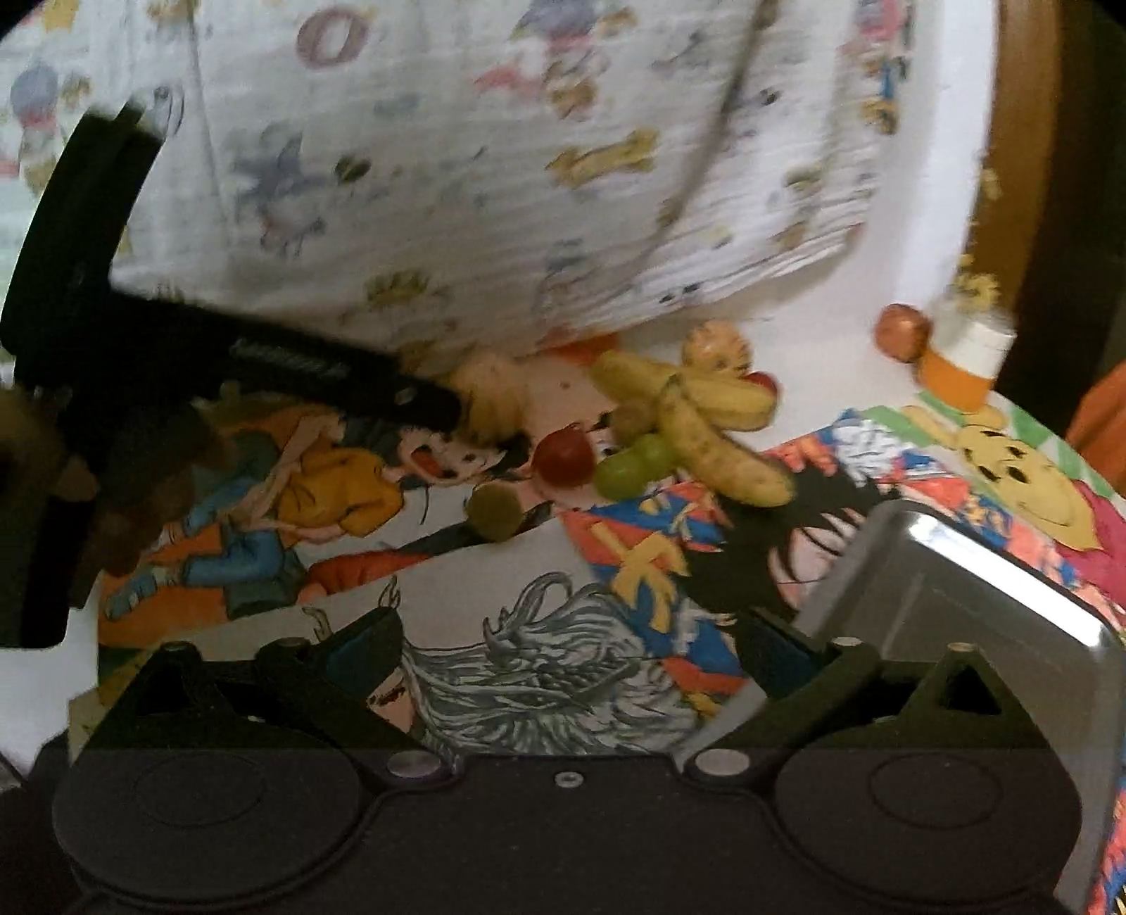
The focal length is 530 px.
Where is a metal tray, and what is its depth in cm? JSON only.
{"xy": [916, 583], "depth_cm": 23.2}
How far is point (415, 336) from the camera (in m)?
0.289
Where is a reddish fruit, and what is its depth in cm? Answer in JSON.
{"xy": [564, 459], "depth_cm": 26.9}
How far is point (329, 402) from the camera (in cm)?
16.2
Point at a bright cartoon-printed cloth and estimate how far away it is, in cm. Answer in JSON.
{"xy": [537, 173], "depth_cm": 25.5}
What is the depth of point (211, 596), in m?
0.198
